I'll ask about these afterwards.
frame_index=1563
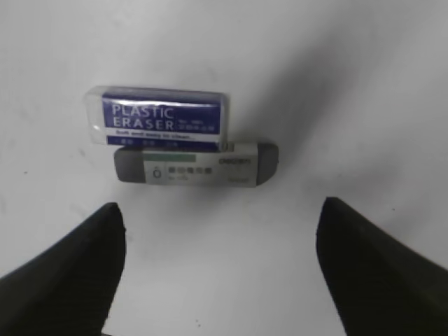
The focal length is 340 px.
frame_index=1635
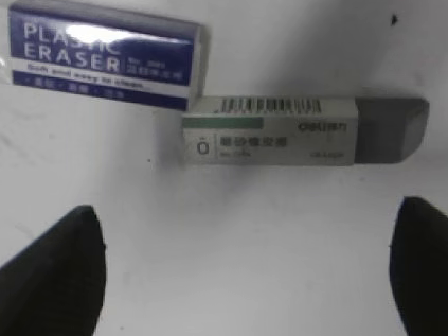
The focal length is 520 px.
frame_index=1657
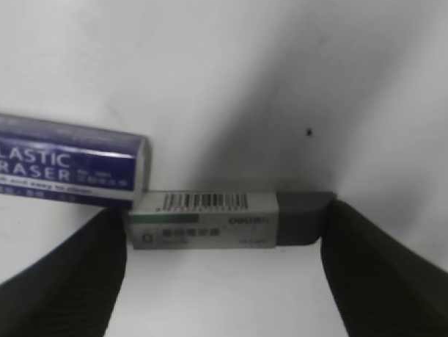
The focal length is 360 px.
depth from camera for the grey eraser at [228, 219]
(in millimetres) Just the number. 112
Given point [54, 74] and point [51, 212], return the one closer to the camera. point [54, 74]
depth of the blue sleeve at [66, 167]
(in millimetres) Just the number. 100
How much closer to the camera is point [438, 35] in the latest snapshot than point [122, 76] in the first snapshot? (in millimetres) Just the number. 40
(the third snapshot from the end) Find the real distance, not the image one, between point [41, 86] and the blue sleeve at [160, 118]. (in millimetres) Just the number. 48
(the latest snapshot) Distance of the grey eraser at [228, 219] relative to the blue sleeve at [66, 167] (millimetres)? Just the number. 49
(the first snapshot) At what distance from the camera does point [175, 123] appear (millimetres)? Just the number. 127
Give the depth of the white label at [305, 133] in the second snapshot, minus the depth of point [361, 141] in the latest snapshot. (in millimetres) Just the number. 31
